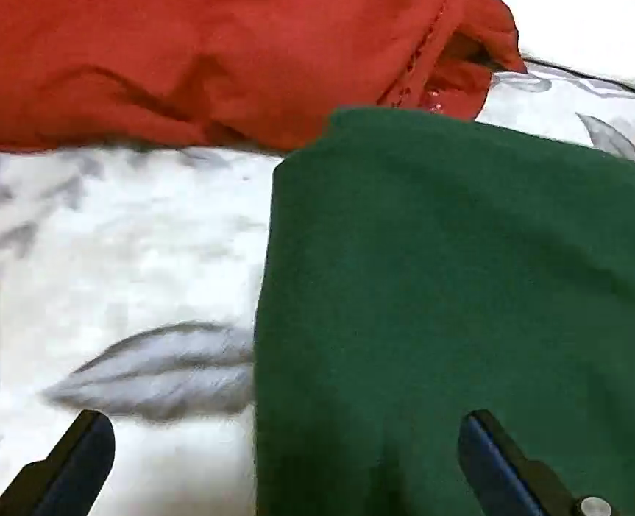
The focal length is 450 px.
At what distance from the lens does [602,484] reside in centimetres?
14.1

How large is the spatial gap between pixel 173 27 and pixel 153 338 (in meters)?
0.239

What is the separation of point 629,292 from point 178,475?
0.246 metres

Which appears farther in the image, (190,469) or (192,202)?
(192,202)

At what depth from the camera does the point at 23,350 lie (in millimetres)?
243

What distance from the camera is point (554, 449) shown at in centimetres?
15.0

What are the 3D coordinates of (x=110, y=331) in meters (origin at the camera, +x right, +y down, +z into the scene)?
(-0.129, 0.045, 0.258)

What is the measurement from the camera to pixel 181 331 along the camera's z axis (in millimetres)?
261

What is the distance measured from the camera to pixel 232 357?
9.88 inches

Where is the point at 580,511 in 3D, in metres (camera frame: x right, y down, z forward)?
(0.053, 0.048, 0.067)

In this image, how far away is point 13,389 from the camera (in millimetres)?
225

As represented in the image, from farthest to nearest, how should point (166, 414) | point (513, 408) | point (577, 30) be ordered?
point (577, 30) → point (166, 414) → point (513, 408)

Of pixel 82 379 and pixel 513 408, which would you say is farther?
pixel 82 379

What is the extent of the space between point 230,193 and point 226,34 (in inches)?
4.91

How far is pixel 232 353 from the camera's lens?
252 mm

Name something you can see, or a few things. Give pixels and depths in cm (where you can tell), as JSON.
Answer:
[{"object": "folded green garment", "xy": [466, 344]}, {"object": "white pillow", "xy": [576, 20], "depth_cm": 60.0}]

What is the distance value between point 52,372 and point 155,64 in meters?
0.242

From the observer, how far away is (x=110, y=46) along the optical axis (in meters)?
0.318
